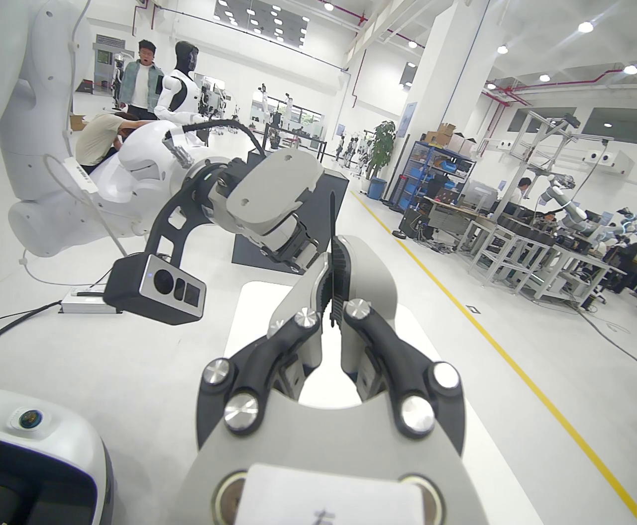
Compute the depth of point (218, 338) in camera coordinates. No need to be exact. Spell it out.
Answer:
one hundred twenty-eight centimetres
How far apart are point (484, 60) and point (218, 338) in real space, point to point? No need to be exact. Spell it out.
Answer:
five hundred forty-four centimetres
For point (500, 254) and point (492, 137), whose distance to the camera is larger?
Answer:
point (492, 137)
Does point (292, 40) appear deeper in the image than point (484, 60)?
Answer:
yes
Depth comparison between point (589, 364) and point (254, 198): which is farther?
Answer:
point (589, 364)
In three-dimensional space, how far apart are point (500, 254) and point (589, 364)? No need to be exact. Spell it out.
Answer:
one hundred forty-six centimetres
